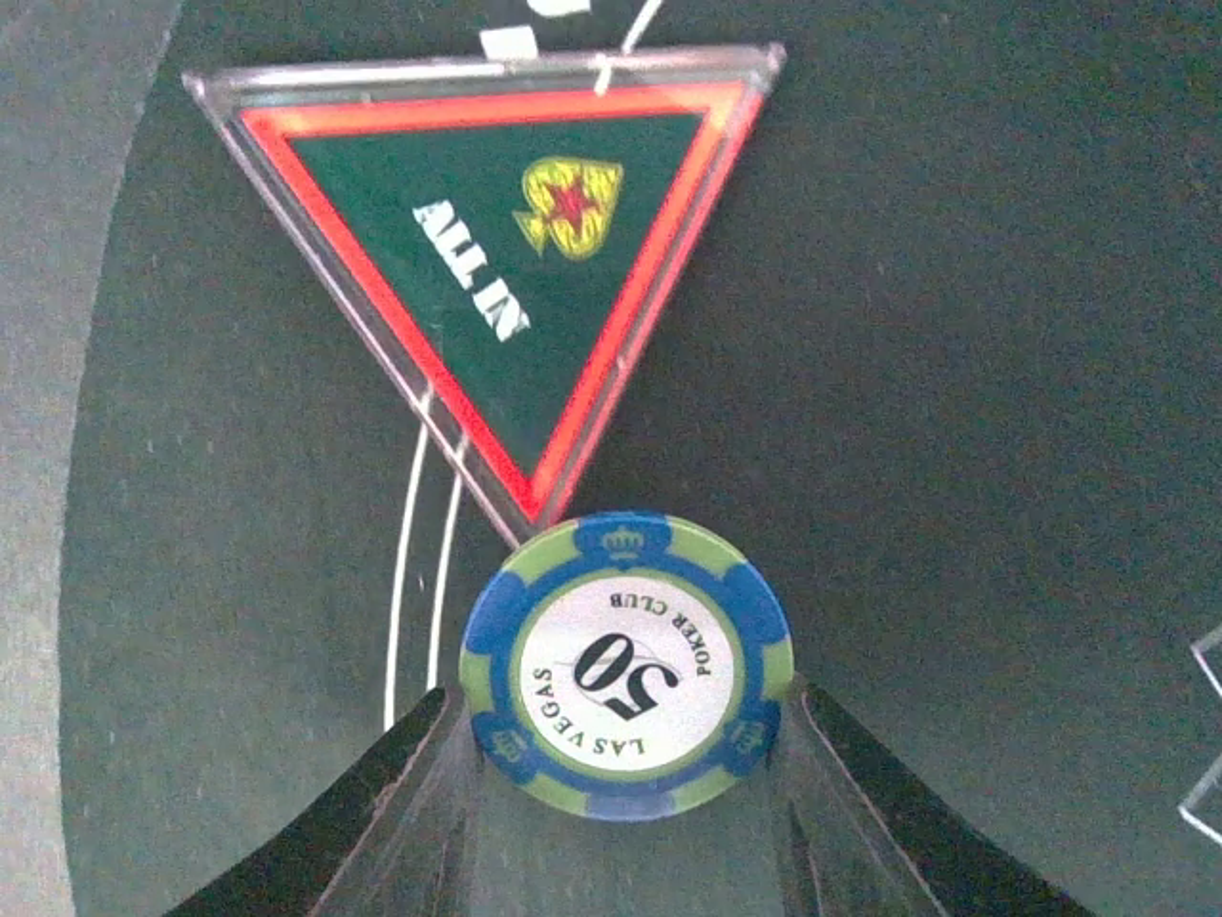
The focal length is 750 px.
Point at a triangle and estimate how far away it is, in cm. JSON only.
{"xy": [499, 218], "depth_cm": 9.4}
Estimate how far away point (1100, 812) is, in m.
0.11
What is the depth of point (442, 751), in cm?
7.9
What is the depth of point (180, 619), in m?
0.10
